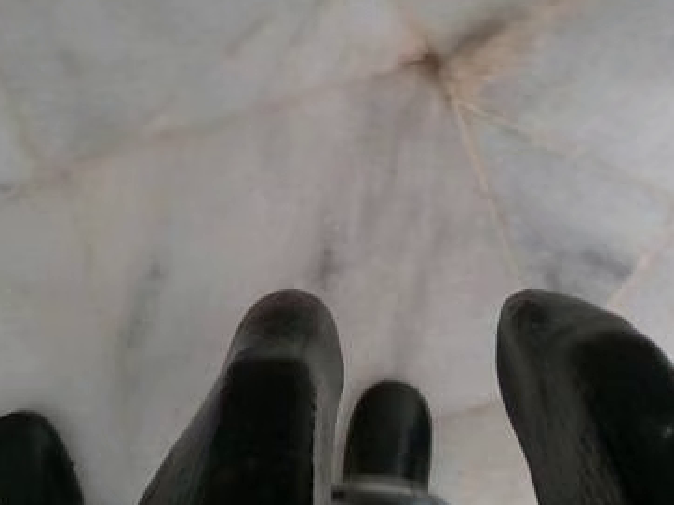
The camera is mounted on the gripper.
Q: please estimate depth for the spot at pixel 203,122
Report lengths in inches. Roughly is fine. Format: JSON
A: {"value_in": 29}
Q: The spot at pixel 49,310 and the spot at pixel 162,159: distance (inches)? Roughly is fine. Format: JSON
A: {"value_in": 7}
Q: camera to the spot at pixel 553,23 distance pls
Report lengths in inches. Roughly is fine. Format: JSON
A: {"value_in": 28}
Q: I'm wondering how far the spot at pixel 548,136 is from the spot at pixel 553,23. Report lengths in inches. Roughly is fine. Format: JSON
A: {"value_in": 4}
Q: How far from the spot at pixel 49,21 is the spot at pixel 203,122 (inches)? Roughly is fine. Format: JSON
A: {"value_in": 8}
